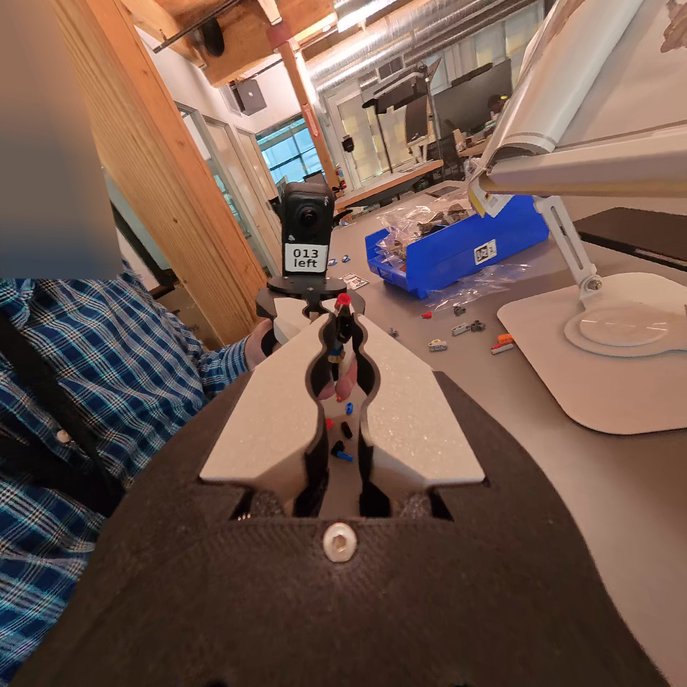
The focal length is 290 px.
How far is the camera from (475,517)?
57mm

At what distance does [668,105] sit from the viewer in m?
0.160

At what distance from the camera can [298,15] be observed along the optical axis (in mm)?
3904

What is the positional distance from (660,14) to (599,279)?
8.52 inches

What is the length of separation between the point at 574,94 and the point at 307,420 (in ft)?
1.001

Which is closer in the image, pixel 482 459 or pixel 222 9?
pixel 482 459

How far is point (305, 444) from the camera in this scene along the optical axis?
7.0 centimetres

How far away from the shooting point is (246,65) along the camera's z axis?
4.240 metres

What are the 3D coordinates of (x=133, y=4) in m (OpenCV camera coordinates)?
(-2.124, -3.428, 2.917)

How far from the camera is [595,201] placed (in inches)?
23.02

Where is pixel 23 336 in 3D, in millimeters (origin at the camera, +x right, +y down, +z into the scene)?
(-219, -5, 197)

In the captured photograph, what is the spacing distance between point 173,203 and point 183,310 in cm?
238.5

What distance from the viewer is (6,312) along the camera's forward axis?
0.191 metres

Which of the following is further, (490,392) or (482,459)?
(490,392)

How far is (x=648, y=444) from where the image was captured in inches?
7.73

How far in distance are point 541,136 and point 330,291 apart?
8.01 inches

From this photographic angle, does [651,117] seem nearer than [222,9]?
Yes

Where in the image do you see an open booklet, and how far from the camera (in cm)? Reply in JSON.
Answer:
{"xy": [576, 112], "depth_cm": 21.9}

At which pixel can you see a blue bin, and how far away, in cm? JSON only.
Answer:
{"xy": [465, 249], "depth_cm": 48.5}
